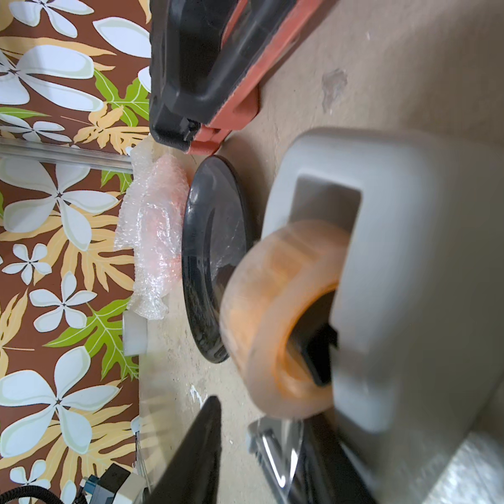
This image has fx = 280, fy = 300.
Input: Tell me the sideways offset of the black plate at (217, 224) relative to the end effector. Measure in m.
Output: left: 0.036 m
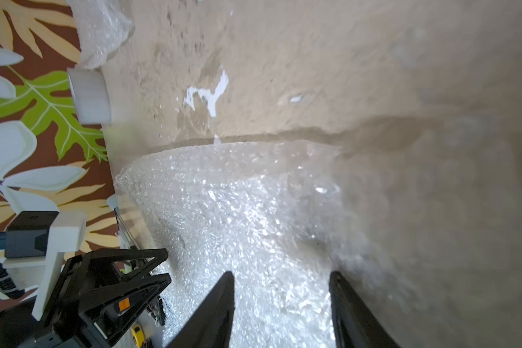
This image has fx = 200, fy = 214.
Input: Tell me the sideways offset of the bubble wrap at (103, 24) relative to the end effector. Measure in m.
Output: left: 0.216 m
